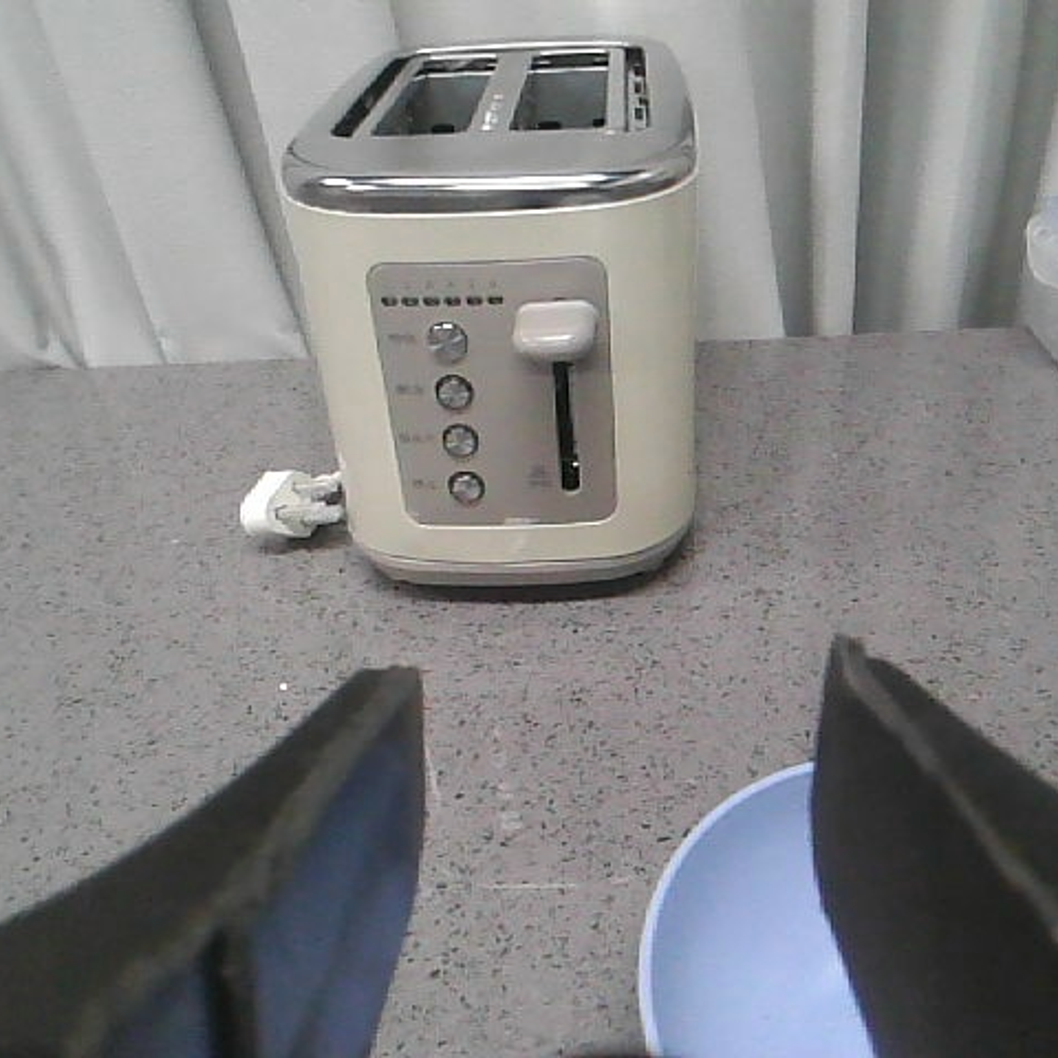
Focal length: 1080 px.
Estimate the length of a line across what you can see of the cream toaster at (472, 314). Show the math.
True size ≈ 14.1 cm
Endpoints: (306, 319), (692, 308)
Size in the image = √((692 - 306)² + (319 - 308)²) = 386 px
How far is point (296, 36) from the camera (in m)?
0.572
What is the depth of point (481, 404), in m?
0.397
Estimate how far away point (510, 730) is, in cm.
39.5
